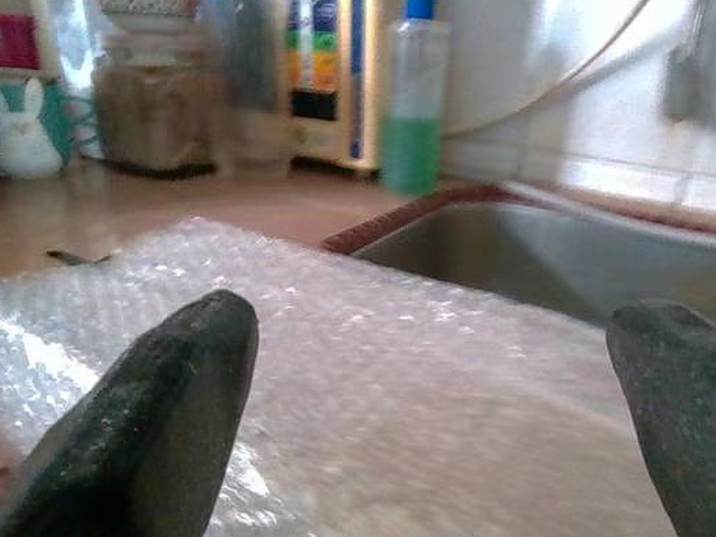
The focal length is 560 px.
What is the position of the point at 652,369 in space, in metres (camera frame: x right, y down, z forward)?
(0.046, 0.016, 0.084)

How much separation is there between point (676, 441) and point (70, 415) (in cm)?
8.0

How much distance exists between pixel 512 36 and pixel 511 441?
58.9 centimetres

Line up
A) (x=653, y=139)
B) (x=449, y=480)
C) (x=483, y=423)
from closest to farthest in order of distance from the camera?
(x=449, y=480) < (x=483, y=423) < (x=653, y=139)

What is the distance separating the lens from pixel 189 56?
1.959 feet

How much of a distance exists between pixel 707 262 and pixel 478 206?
23.9cm

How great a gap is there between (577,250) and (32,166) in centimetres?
58.5

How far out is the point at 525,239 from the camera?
0.624 m

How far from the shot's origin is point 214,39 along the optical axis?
0.599 m

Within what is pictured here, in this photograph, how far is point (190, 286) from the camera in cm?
32.0

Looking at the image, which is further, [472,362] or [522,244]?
[522,244]

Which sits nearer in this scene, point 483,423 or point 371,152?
point 483,423

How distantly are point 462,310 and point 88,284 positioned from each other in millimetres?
215

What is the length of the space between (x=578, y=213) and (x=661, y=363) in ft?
1.791

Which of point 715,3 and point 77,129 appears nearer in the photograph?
point 715,3

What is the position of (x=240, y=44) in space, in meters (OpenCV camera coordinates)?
(-0.124, -0.237, 0.597)

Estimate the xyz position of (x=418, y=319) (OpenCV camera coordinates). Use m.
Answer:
(0.031, 0.027, 0.286)

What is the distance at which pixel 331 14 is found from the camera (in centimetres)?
58.1

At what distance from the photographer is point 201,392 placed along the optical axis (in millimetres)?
73

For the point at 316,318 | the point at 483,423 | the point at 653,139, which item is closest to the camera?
the point at 483,423

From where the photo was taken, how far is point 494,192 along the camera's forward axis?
25.22 inches

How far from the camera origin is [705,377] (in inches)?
2.77

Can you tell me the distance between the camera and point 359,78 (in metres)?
0.584
